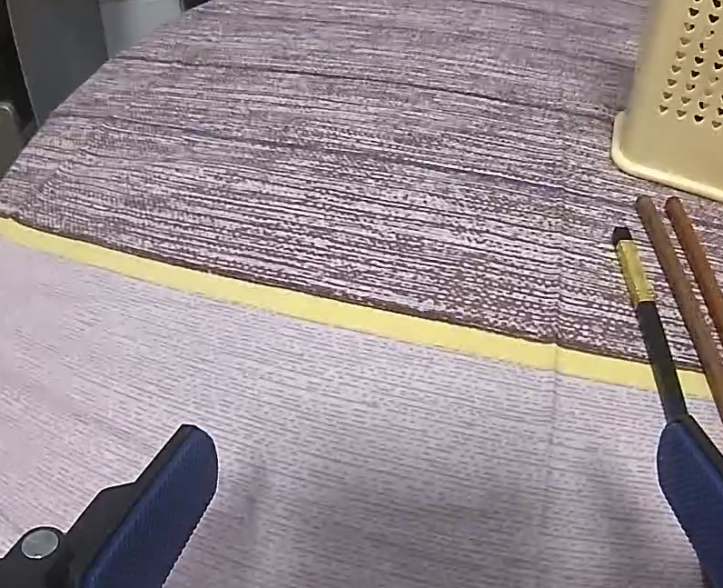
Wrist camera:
Query: Point (449, 119) is how far from point (184, 85)?
[A] 45 mm
[B] 86 mm
[C] 163 mm
[D] 310 mm
Result: C
Query: Tell me the distance from the viewpoint to point (640, 286).
[A] 189 mm
[B] 1101 mm
[C] 340 mm
[D] 612 mm
Result: A
Query: What distance separates point (242, 69) from the camera?
[A] 588 mm
[B] 176 mm
[C] 321 mm
[D] 1075 mm
Result: C
Query: Which is the closer of the two, point (247, 294) or point (199, 453)?
[A] point (247, 294)
[B] point (199, 453)
Result: B
Query: I'd like the distance from the camera to point (184, 85).
[A] 312 mm
[B] 639 mm
Result: A
Query: depth of point (449, 119)
[A] 80 mm
[B] 148 mm
[C] 273 mm
Result: C
Query: Depth of point (153, 314) from the viewer?
[A] 93 mm
[B] 21 mm
[C] 194 mm
[D] 45 mm
Result: C
